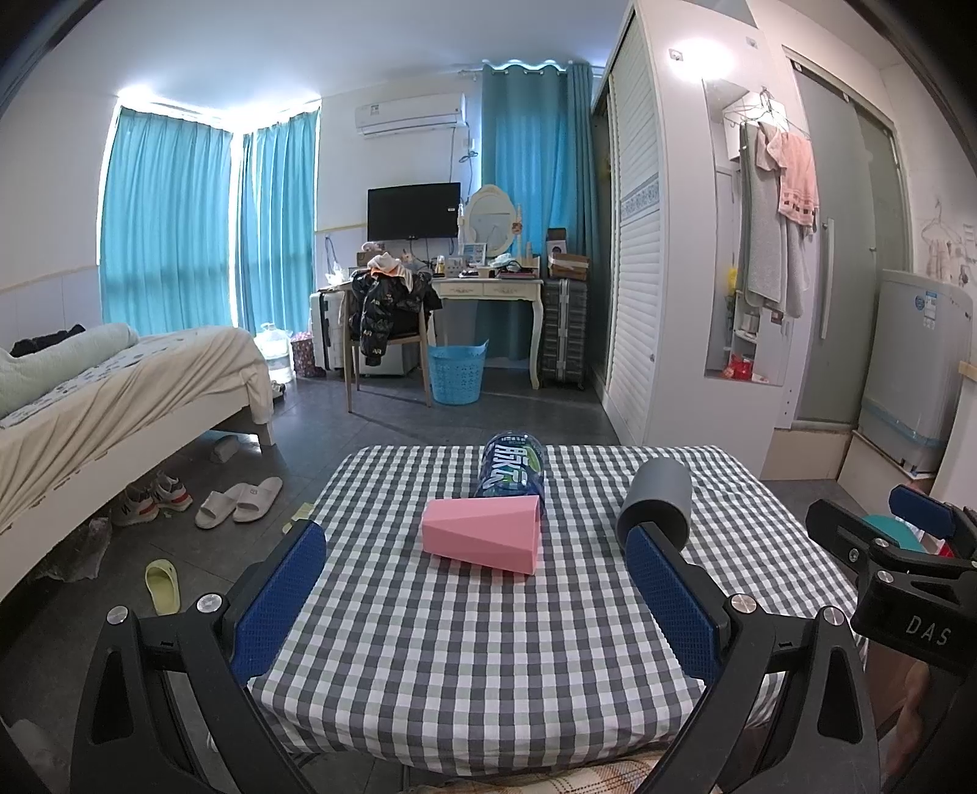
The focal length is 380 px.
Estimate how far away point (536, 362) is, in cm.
240.1
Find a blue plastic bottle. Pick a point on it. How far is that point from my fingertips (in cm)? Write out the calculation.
Where the fingertips would meet: pixel (474, 516), depth ≈ 13.1 cm
Blue plastic bottle: pixel (512, 468), depth ≈ 35.3 cm
Forward = object depth − fingertip depth = 35.3 − 13.1 = 22.2 cm
Right of the fingertips ≈ 3.5 cm
Down from the fingertips ≈ 1.2 cm
Total distance = √(forward² + right² + down²) = √(22.2² + 3.5² + 1.2²) = 22.5 cm
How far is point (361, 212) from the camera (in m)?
2.58
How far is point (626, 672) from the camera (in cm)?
20.4
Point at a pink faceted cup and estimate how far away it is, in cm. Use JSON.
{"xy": [483, 533], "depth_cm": 29.0}
